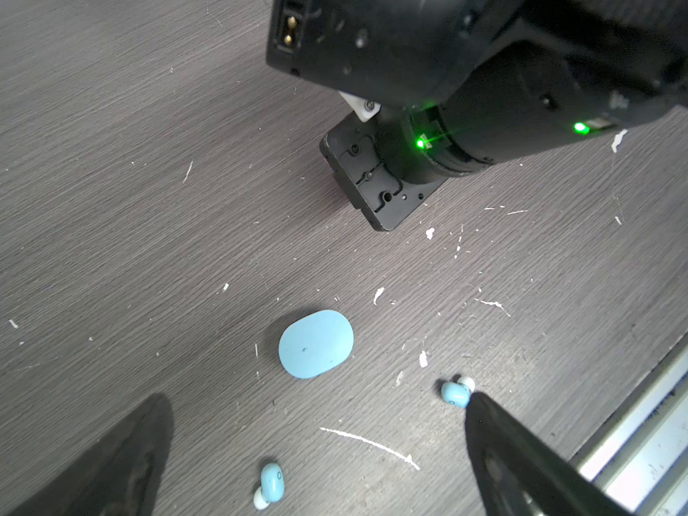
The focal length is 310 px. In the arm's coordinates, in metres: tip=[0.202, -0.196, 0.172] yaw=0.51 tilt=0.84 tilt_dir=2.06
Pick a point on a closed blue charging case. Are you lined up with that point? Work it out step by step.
Closed blue charging case: pixel (315, 343)
Where the gripper would land, going straight down: (309, 384)
Error right in the image ≈ 0.005 m
Error up in the image ≈ 0.028 m
Image right, in the arm's axes = (cos(yaw), sin(yaw)) = (cos(0.51), sin(0.51)) = (0.873, 0.488)
Image up, in the arm's axes = (-sin(yaw), cos(yaw)) = (-0.488, 0.873)
Move = error right * image right + error up * image up = 0.005 * (0.873, 0.488) + 0.028 * (-0.488, 0.873) = (-0.009, 0.027) m
New position = tip + move = (0.202, -0.196) + (-0.009, 0.027) = (0.193, -0.169) m
Distance to move = sqrt((-0.009)^2 + 0.027^2) = 0.028 m
Lined up (within 0.02 m)? 0.028 >= 0.02, so no
